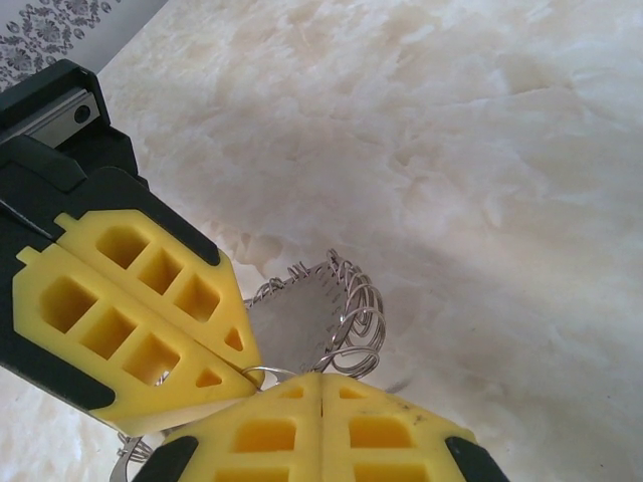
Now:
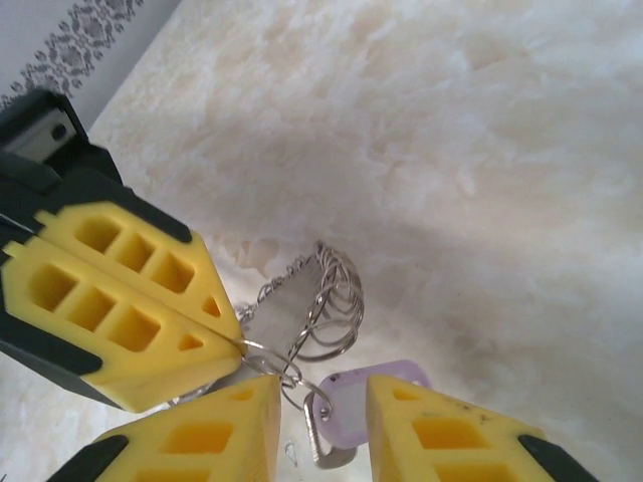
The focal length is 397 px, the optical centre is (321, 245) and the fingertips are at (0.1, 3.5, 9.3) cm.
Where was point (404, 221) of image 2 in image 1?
[421, 242]
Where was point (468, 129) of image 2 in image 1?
[500, 155]
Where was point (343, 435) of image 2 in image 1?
out of view
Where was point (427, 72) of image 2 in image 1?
[462, 87]
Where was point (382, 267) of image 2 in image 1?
[393, 287]
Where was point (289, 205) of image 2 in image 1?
[298, 203]
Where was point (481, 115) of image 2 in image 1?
[516, 143]
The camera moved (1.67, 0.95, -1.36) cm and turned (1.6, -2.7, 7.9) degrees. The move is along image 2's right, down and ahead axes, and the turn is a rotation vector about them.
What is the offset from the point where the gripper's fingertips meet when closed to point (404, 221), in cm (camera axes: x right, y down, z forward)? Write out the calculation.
Match in image 1: (421, 242)
Lens distortion: small
Without the rotation = (421, 242) rotated by (-1.6, 2.7, -7.9) degrees = (440, 238)
Parallax in x = 440 − 404 = 36 px
Pixels from centre = 440 − 321 = 119 px
Depth = (focal length × move right − pixels from centre × move ahead) ÷ parallax = (397 × 1.67 − 119 × (-1.36)) ÷ 36 = (662.99 − (-161.84)) ÷ 36 = 824.83 ÷ 36 = 22.9 cm
Right of the camera = (x − centre x) × depth ÷ focal length = (404 − 321) × 22.9 ÷ 397 = 4.8 cm
Down from the camera = (y − centre y) × depth ÷ focal length = (221 − 245) × 22.9 ÷ 397 = -1.4 cm
From the fingertips = (right, down, depth) − fingertips = (4.8, -1.4, 22.9) − (0.1, 3.5, 9.3) = (4.7, -4.9, 13.6) cm
Between the fingers? no
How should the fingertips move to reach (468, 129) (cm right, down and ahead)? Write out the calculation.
Match in image 1: (500, 155)
Lens distortion: small
Without the rotation = (500, 155) rotated by (-1.6, 2.7, -7.9) degrees = (508, 139)
Parallax in x = 508 − 468 = 40 px
Pixels from centre = 508 − 321 = 187 px
Depth = (focal length × move right − pixels from centre × move ahead) ÷ parallax = (397 × 1.67 − 187 × (-1.36)) ÷ 40 = (662.99 − (-254.32)) ÷ 40 = 917.31 ÷ 40 = 22.9 cm
Right of the camera = (x − centre x) × depth ÷ focal length = (468 − 321) × 22.9 ÷ 397 = 8.5 cm
Down from the camera = (y − centre y) × depth ÷ focal length = (129 − 245) × 22.9 ÷ 397 = -6.7 cm
From the fingertips = (right, down, depth) − fingertips = (8.5, -6.7, 22.9) − (0.1, 3.5, 9.3) = (8.4, -10.2, 13.6) cm
Between the fingers? no
